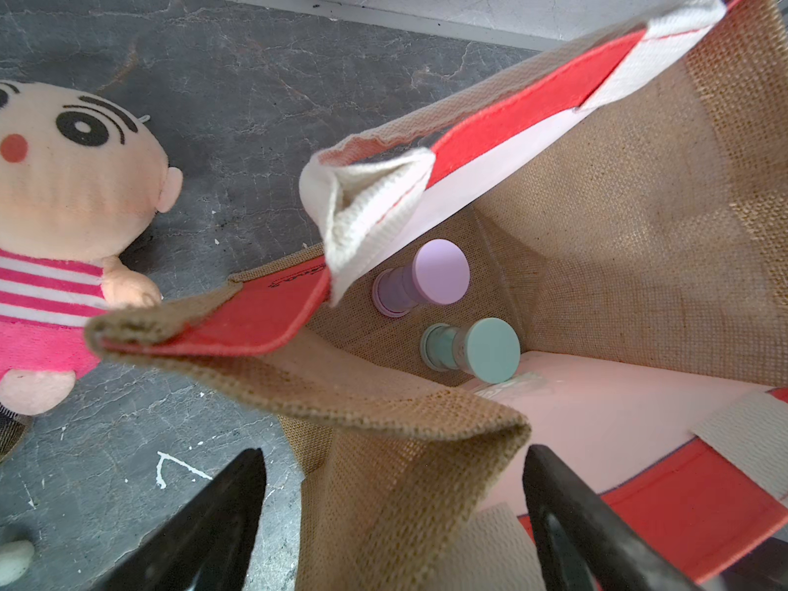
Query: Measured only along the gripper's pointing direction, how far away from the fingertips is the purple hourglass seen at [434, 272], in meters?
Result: ~0.139 m
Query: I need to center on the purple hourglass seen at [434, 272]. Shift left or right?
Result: Right
